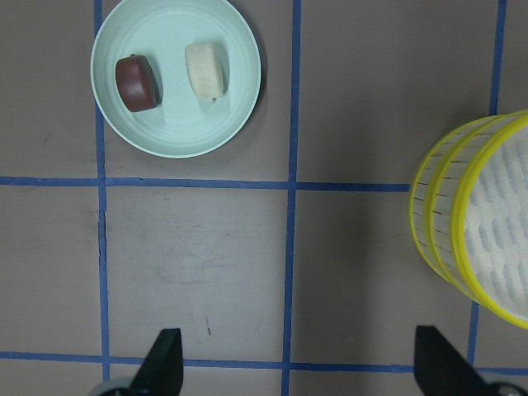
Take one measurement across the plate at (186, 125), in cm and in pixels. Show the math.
Physical size ~ 19.7 cm
Opposite edges: (91, 78), (260, 78)
Size in pixels = 260 - 91 = 169 px
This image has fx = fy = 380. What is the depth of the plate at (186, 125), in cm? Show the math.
Distance = focal length * physical size / size in pixels = 380 * 19.7 / 169 = 44.3 cm
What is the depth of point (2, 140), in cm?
48.1
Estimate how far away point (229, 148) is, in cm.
47.6
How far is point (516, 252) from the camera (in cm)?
38.5
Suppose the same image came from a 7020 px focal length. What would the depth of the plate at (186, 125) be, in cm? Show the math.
Distance = focal length * physical size / size in pixels = 7020 * 19.7 / 169 = 818.3 cm
